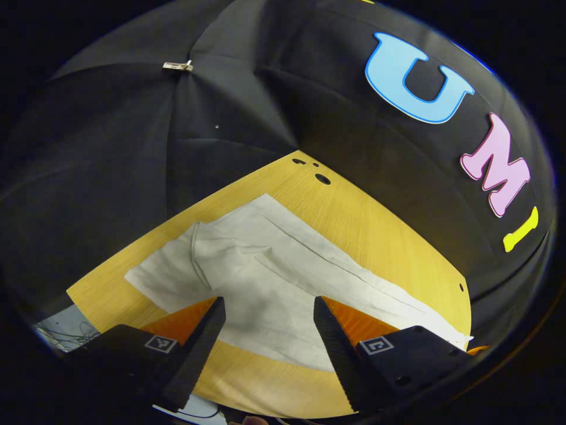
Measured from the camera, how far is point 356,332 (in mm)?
81

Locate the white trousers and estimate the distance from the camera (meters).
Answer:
(272, 277), 0.224 meters

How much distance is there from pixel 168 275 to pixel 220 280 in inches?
2.35

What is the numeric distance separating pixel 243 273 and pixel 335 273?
14.4cm

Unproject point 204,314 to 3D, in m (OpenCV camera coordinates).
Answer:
(-0.051, 0.077, 0.100)

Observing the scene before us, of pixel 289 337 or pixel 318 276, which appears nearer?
pixel 289 337

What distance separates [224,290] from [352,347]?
0.510 ft

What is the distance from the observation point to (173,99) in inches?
12.66

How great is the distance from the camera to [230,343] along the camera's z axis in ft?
0.453

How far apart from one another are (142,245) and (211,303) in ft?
0.460

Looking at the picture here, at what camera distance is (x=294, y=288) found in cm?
22.2

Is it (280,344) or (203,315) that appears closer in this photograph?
(203,315)

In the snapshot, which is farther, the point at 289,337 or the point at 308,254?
the point at 308,254

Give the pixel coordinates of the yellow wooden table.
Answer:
(384, 236)

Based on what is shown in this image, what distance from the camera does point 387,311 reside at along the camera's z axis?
0.234 meters

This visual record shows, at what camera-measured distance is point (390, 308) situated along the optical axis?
0.796 ft

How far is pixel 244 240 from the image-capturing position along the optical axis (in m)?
0.255

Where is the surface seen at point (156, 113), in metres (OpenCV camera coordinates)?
(-0.310, -0.287, 0.330)

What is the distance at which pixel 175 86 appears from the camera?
0.300 meters
